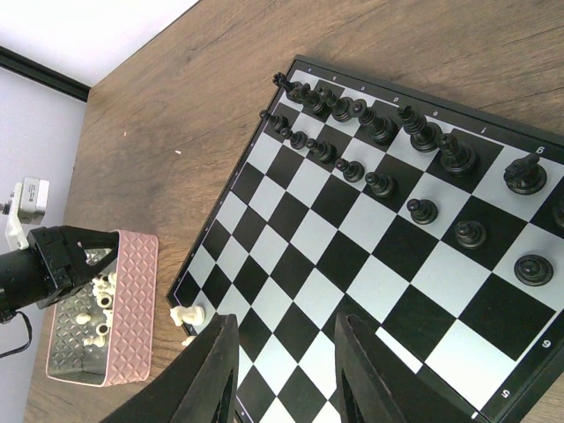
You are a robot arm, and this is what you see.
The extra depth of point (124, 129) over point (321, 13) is 0.244 m.
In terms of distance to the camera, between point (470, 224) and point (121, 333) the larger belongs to point (121, 333).
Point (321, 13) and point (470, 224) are 0.259 m apart.
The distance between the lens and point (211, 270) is 0.330 m.
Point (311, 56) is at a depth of 0.328 m.
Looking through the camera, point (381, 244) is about 0.226 m away.
